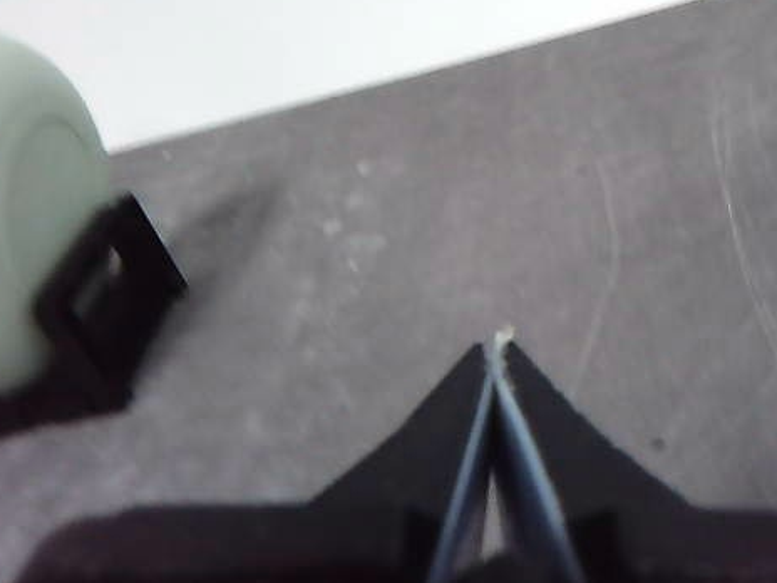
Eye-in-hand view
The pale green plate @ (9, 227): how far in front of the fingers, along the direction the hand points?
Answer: 24.1 centimeters
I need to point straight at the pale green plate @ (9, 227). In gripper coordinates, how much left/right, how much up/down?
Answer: left 24.6 centimeters, down 7.2 centimeters
